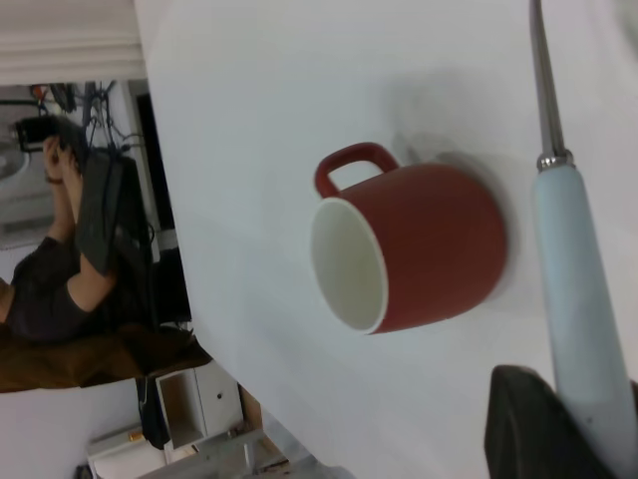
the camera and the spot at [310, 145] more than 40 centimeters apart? Yes
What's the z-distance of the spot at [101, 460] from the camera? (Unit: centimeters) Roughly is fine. 354 centimeters, roughly.
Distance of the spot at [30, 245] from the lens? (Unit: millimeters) About 3057 millimeters from the camera.
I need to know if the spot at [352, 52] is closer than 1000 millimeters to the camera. Yes
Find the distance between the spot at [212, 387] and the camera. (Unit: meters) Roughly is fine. About 3.45 meters.
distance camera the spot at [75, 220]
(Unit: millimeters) 2232 millimeters, roughly.
